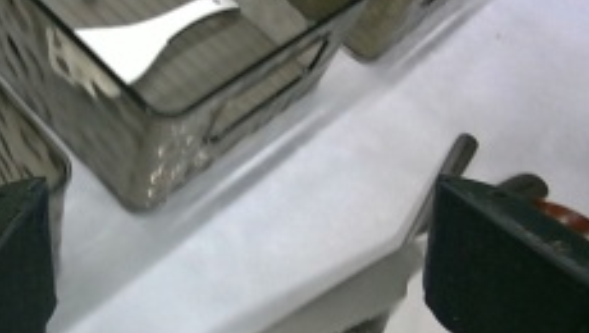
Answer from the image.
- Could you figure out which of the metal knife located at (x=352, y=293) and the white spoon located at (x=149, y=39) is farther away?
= white spoon
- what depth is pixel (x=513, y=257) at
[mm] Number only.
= 86
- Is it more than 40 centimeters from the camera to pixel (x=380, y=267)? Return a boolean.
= False
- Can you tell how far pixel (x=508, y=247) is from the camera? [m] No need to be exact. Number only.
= 0.09
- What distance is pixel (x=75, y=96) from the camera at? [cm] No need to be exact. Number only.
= 22
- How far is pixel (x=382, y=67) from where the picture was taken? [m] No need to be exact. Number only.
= 0.37
